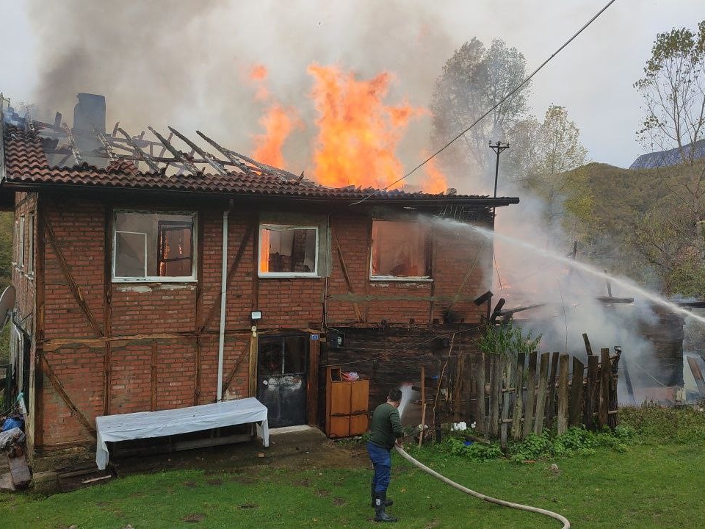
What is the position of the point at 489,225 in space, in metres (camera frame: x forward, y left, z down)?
(13.95, -3.40, -0.98)

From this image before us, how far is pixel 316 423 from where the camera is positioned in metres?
13.2

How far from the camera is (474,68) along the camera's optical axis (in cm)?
3841

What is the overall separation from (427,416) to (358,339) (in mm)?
2400

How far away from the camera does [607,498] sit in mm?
7992

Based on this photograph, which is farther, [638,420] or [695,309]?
[695,309]

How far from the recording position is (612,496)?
805 cm

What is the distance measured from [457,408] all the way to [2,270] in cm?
4031

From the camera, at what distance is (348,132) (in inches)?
818

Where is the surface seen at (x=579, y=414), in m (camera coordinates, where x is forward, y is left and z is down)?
(10.88, -4.37, 2.89)

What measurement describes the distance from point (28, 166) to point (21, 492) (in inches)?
233

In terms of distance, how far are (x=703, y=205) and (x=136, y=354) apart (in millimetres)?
33704

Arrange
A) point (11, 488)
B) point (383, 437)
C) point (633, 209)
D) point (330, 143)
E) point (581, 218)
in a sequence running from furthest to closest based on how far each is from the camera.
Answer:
1. point (633, 209)
2. point (581, 218)
3. point (330, 143)
4. point (11, 488)
5. point (383, 437)

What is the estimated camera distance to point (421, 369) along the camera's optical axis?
39.8 feet

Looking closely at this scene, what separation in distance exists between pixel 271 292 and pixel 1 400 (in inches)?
436

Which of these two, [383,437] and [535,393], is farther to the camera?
[535,393]

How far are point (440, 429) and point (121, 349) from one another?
6701 mm

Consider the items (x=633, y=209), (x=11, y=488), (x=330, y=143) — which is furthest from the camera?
(x=633, y=209)

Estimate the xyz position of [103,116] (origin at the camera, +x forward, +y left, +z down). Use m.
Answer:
(16.62, 7.53, -4.48)

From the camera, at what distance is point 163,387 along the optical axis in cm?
1164

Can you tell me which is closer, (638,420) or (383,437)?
(383,437)

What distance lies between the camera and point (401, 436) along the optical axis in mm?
8046

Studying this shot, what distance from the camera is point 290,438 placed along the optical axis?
12.3 meters
